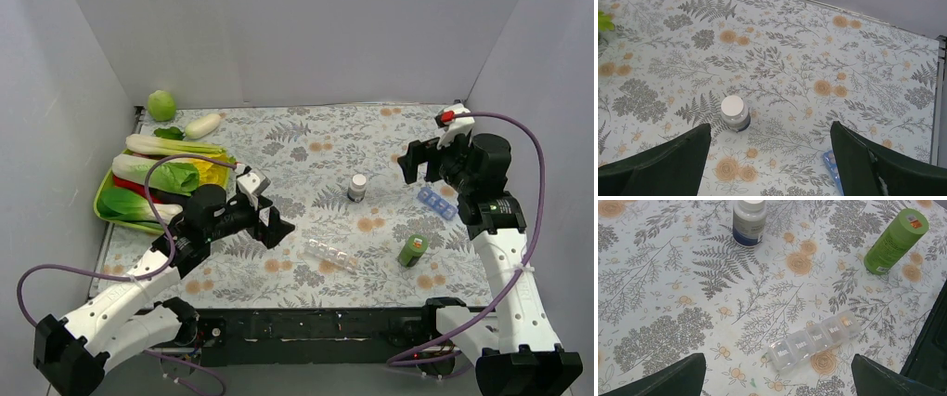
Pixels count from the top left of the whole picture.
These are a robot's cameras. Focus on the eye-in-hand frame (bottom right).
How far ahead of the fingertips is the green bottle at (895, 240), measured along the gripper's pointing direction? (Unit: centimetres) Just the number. 26.7
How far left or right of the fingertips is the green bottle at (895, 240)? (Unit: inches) right: 6.8
